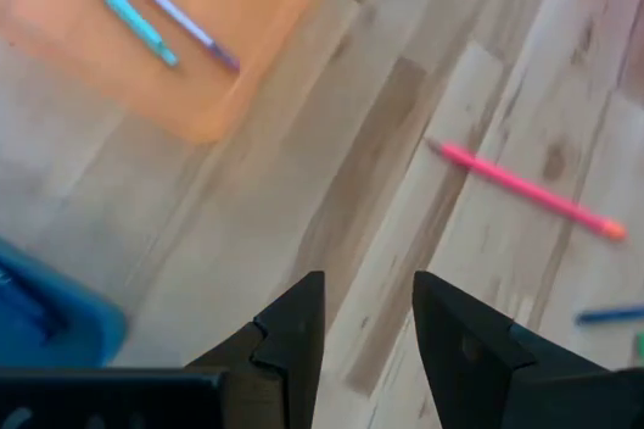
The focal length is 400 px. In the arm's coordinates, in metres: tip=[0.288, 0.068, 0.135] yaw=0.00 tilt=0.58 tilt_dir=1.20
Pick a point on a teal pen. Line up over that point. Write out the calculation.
Teal pen: pixel (138, 23)
Where the gripper would land: (302, 296)
Gap right in the picture ≈ -0.110 m
Gap up in the picture ≈ 0.168 m
Picture right, in the arm's axes = (cos(yaw), sin(yaw)) = (cos(0.00), sin(0.00)) = (1.000, 0.000)
Picture up, in the arm's axes = (-sin(yaw), cos(yaw)) = (0.000, 1.000)
Move = gap right × picture right + gap up × picture up = -0.110 × (1.000, 0.000) + 0.168 × (0.000, 1.000) = (-0.110, 0.168) m
Goal = tip + move = (0.288, 0.068) + (-0.110, 0.168) = (0.178, 0.236) m
Length of the move = √((-0.110)² + 0.168²) = 0.201 m
Lined up to begin with (within 0.02 m)? 0.201 ≥ 0.02, so no
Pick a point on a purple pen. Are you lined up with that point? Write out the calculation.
Purple pen: pixel (197, 35)
Where the gripper would land: (302, 296)
Gap right in the picture ≈ -0.074 m
Gap up in the picture ≈ 0.168 m
Picture right, in the arm's axes = (cos(yaw), sin(yaw)) = (cos(0.00), sin(0.00)) = (1.000, 0.000)
Picture up, in the arm's axes = (-sin(yaw), cos(yaw)) = (0.000, 1.000)
Move = gap right × picture right + gap up × picture up = -0.074 × (1.000, 0.000) + 0.168 × (0.000, 1.000) = (-0.074, 0.168) m
Goal = tip + move = (0.288, 0.068) + (-0.074, 0.168) = (0.214, 0.236) m
Length of the move = √((-0.074)² + 0.168²) = 0.184 m
Lined up (within 0.02 m)? 0.184 ≥ 0.02, so no
